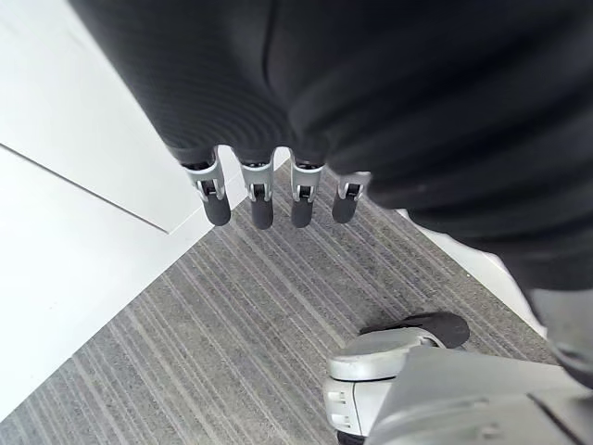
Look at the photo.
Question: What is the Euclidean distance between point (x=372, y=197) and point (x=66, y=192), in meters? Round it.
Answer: 0.36 meters

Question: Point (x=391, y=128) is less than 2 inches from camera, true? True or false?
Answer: False

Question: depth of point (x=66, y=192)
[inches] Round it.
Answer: 12 inches

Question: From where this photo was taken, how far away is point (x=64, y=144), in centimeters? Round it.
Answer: 27 centimeters

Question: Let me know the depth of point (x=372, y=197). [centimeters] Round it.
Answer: 9 centimeters

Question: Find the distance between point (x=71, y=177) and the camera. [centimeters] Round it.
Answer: 30 centimeters

